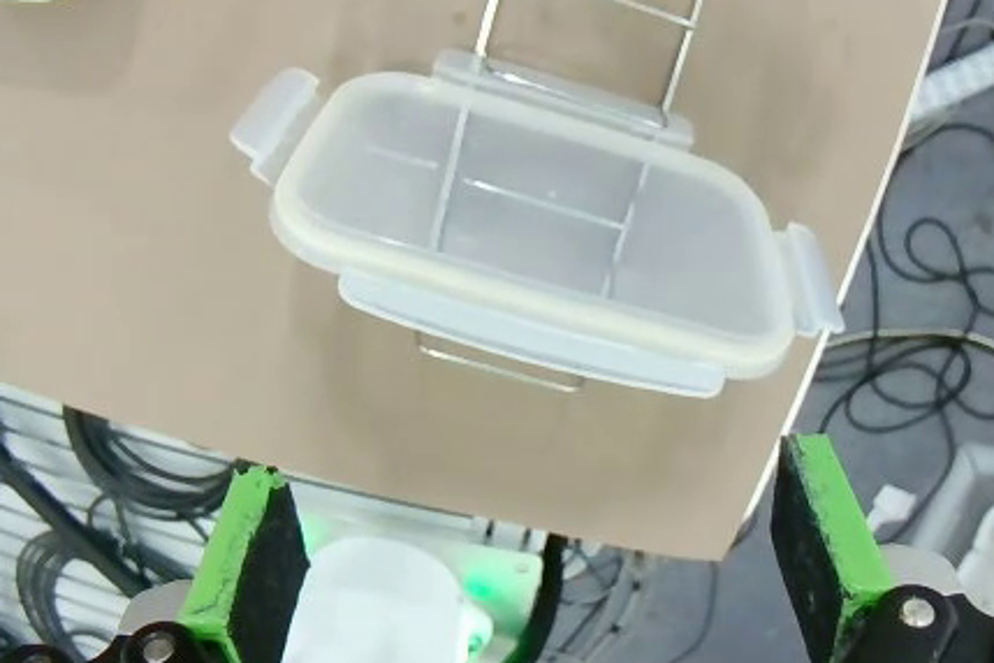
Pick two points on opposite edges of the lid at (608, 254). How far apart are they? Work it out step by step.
Physical size ≈ 22.9 cm
Edge pixels: (235, 138), (837, 325)
Size in pixels = √((837 − 235)² + (325 − 138)²) = 630 px
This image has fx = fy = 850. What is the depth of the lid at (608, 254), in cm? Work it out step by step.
Depth = focal length × physical size ÷ size in pixels = 850 × 22.9 ÷ 630 = 30.9 cm
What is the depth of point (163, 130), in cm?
39.1
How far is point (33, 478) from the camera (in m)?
0.603
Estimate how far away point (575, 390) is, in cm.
44.1
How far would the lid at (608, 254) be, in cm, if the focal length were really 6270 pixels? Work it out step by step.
Depth = focal length × physical size ÷ size in pixels = 6270 × 22.9 ÷ 630 = 227.9 cm
